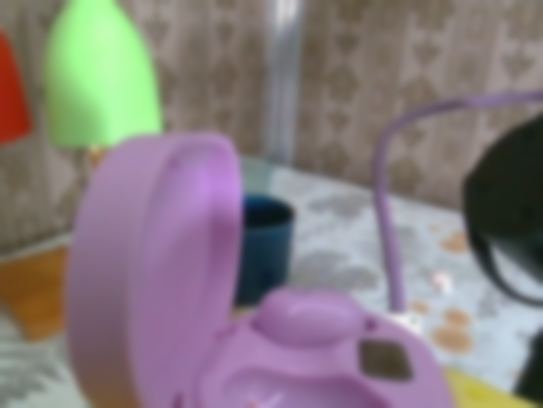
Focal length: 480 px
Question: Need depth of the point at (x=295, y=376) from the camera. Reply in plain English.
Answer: Its depth is about 0.073 m.

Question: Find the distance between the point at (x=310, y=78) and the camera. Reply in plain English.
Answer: Around 0.888 m.

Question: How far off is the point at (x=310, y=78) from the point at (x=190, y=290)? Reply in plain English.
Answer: About 0.839 m apart.

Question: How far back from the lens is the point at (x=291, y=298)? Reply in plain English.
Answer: Roughly 0.089 m from the viewpoint.

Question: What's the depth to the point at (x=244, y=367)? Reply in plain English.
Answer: The camera is 0.073 m from the point at (x=244, y=367).

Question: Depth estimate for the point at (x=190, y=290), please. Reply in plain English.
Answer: About 0.090 m.

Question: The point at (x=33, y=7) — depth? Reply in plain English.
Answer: Estimated at 0.523 m.

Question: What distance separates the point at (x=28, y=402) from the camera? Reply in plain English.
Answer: 0.346 m or so.

